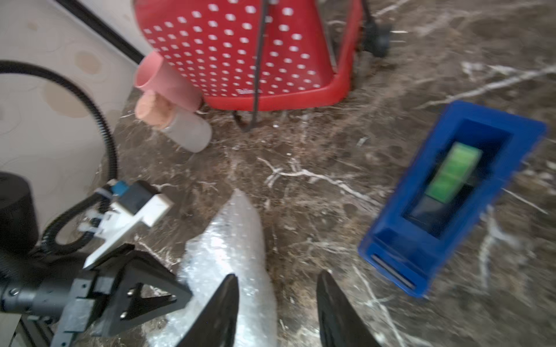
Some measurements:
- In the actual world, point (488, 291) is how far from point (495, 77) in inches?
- Approximately 8.0 inches
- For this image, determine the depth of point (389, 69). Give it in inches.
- Approximately 10.4 inches
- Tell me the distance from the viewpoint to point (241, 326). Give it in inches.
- Approximately 7.2 inches
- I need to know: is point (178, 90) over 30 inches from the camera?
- No
